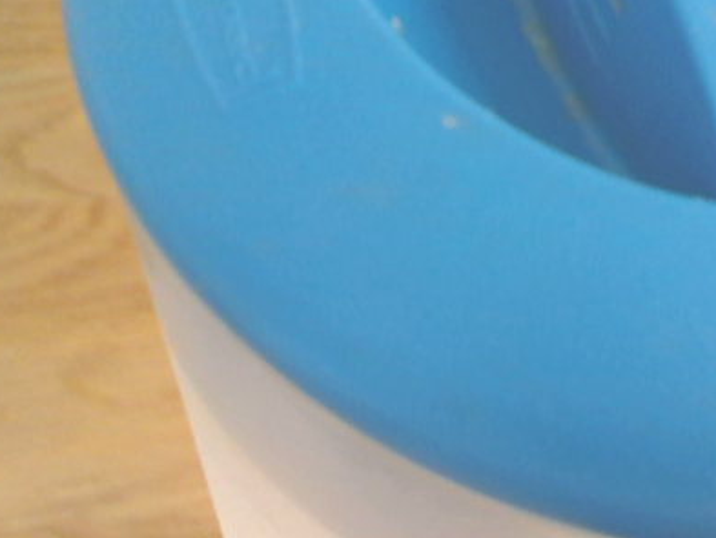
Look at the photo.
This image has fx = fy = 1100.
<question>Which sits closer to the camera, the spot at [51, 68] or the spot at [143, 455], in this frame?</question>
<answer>The spot at [143, 455].</answer>
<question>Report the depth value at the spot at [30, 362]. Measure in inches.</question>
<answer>13.2 inches.</answer>
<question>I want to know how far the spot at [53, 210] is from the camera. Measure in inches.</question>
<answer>14.0 inches.</answer>
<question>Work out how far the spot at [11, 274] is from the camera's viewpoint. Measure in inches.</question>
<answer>13.6 inches.</answer>
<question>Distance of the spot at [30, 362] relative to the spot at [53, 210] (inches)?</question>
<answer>2.0 inches.</answer>
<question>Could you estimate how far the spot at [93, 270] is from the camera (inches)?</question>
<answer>13.7 inches.</answer>
